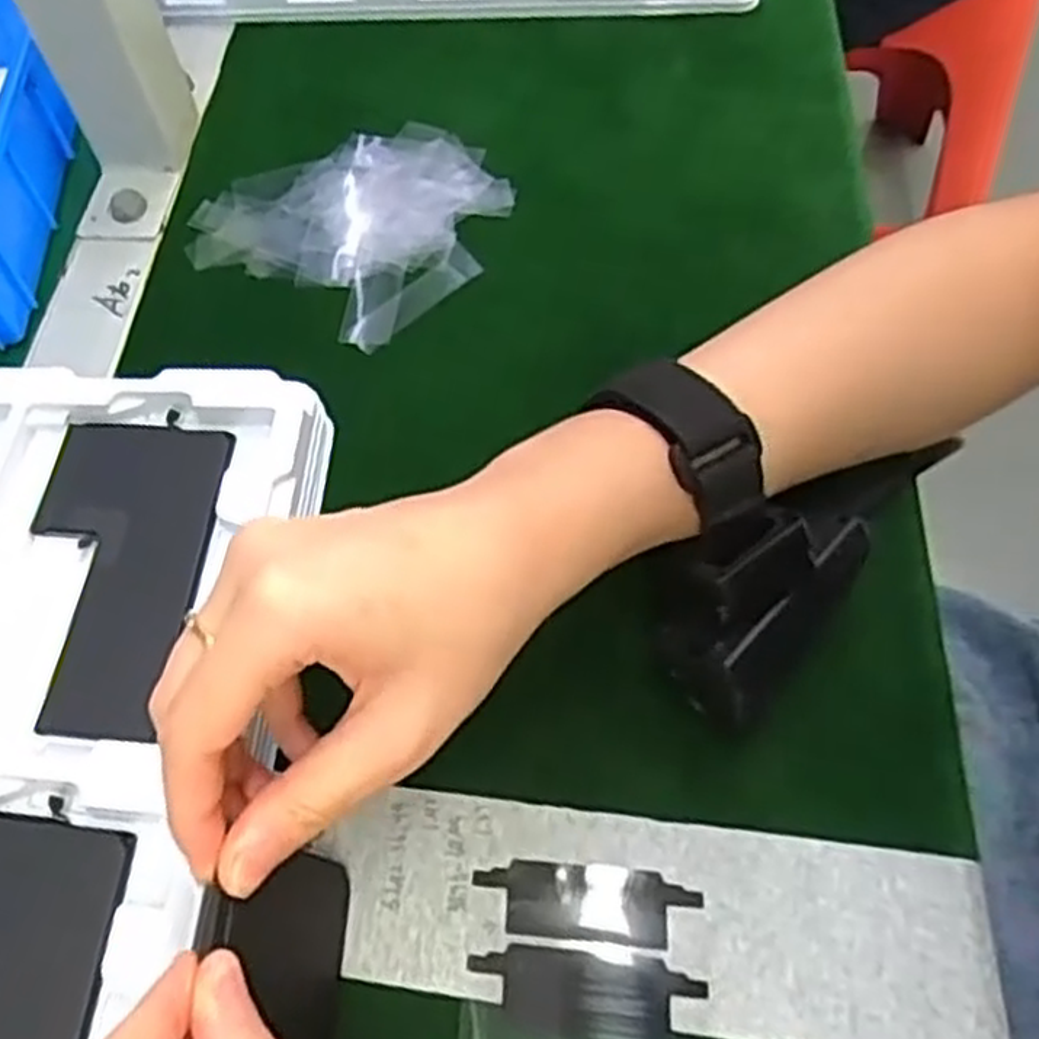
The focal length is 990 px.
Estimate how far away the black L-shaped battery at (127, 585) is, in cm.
32.5
